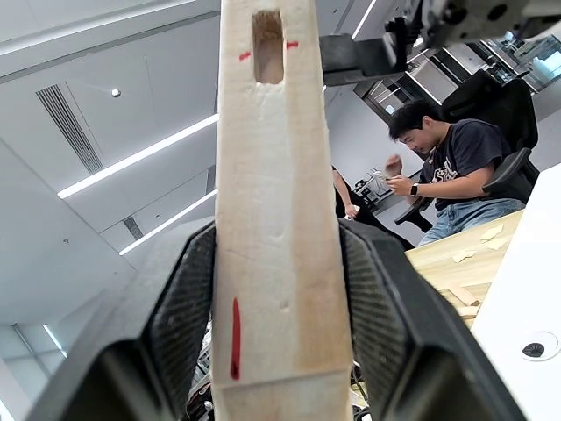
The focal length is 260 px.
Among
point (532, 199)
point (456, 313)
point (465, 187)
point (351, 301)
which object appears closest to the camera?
point (456, 313)

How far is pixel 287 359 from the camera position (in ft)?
0.24

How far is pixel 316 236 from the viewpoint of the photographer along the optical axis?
79 mm

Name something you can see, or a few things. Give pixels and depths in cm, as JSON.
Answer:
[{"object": "raised leg", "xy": [273, 175], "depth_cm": 8.4}]

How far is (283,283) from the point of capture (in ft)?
0.25

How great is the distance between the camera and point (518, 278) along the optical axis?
53.6 cm

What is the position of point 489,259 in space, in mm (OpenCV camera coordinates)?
(532, 103, 673)

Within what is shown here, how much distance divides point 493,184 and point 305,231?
1.24m

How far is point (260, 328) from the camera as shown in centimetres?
7.4

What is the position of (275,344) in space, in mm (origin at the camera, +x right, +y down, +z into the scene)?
(-1, 35, 73)

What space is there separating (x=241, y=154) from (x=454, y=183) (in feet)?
4.30

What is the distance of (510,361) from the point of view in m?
0.41

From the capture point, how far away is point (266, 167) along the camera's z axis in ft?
0.28

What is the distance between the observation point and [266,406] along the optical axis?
0.07 m

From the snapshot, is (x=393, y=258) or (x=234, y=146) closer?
(x=393, y=258)

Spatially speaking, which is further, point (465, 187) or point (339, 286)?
point (465, 187)

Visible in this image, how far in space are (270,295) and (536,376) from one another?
495 mm

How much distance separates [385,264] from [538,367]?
1.633ft
